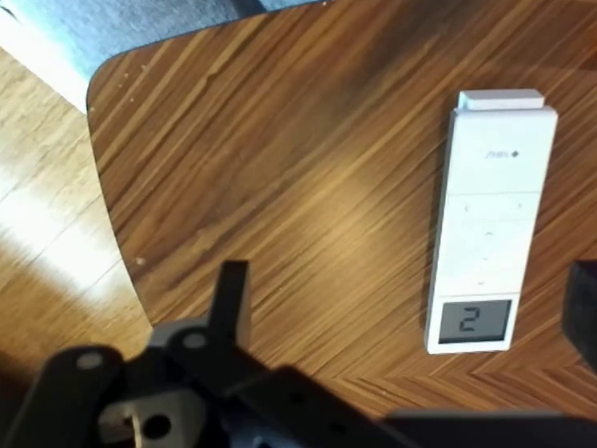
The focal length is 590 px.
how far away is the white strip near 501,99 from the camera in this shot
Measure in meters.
About 0.247 meters.
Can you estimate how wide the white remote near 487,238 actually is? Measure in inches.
About 1.8 inches.
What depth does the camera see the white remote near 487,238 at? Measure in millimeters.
About 275 millimeters.
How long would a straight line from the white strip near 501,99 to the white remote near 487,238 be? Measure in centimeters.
About 6.6 centimeters.
